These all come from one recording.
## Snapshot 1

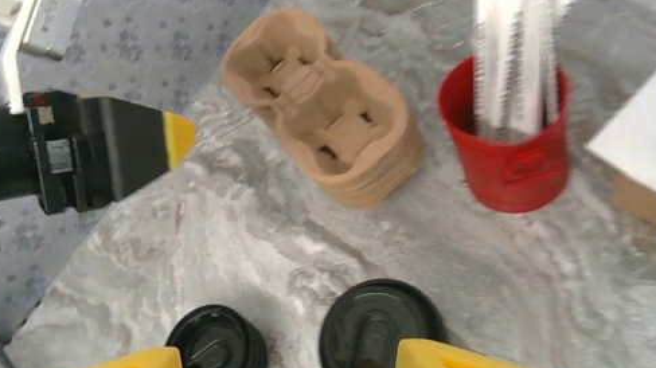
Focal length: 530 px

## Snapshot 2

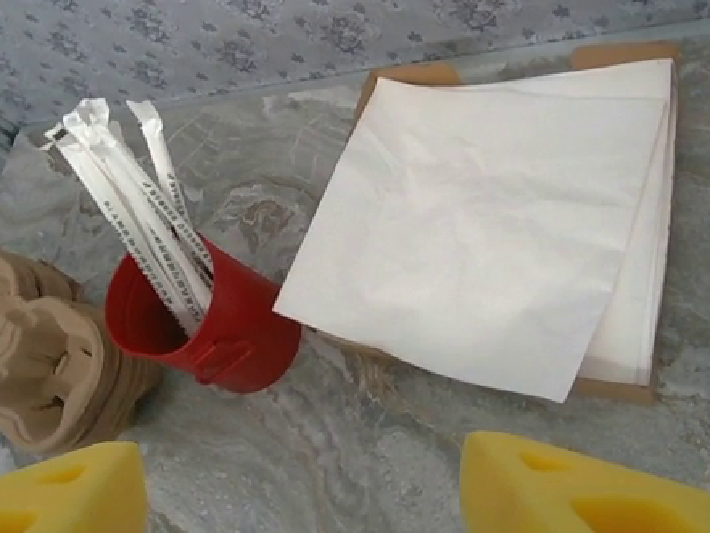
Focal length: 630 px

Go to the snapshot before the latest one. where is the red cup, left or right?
Right.
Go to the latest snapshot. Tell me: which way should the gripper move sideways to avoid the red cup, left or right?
Right.
